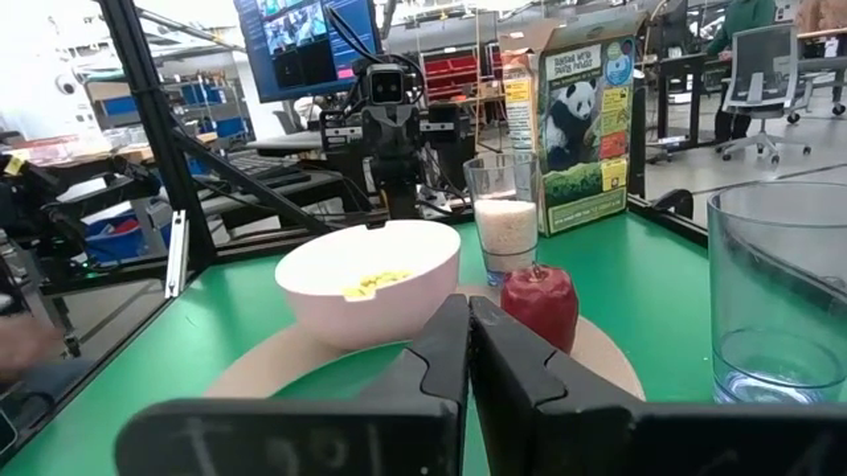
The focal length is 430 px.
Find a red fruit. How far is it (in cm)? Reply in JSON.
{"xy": [539, 302], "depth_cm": 33.5}
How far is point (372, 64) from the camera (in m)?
0.574
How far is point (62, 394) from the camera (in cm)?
43.2
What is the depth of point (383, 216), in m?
0.828
